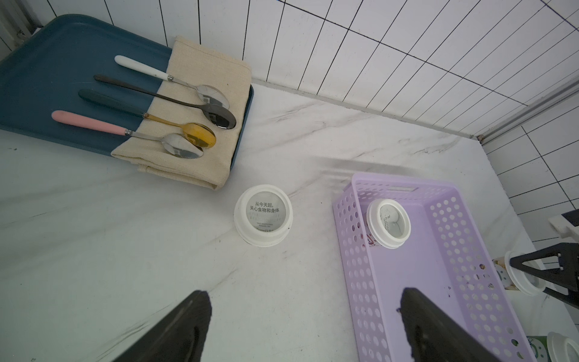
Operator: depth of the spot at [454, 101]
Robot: About 595 mm
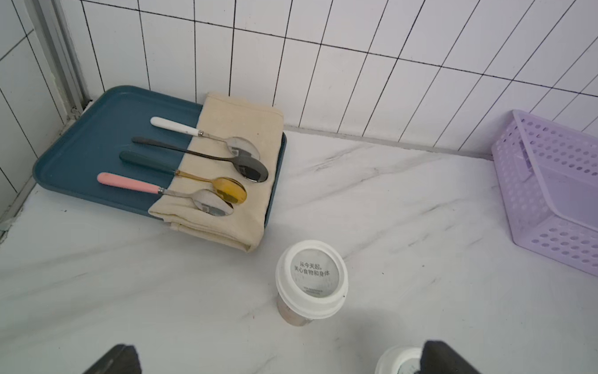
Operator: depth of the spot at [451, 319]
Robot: About 386 mm
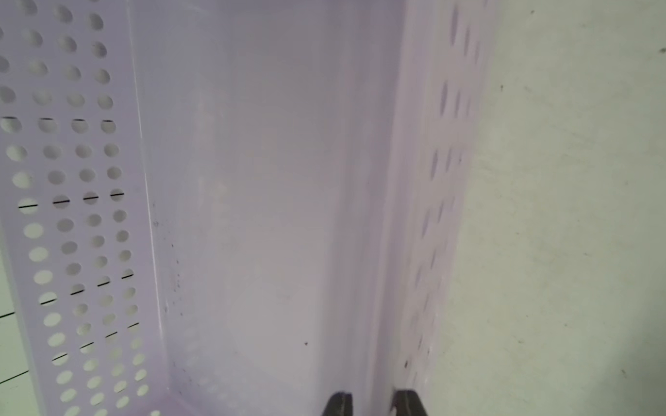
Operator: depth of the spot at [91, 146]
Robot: About 226 mm
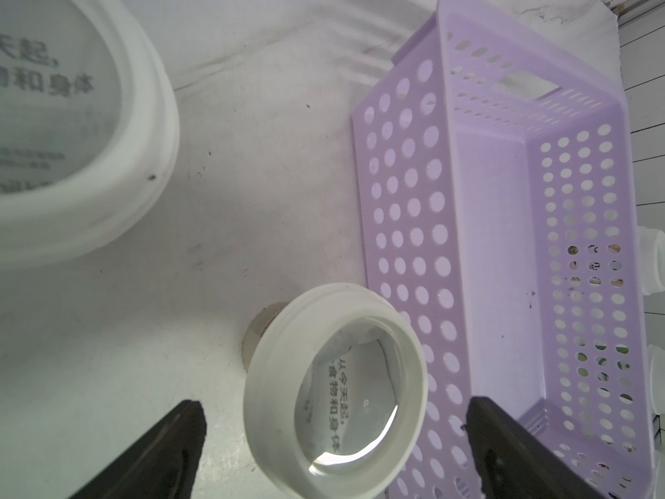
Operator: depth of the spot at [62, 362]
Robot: About 111 mm
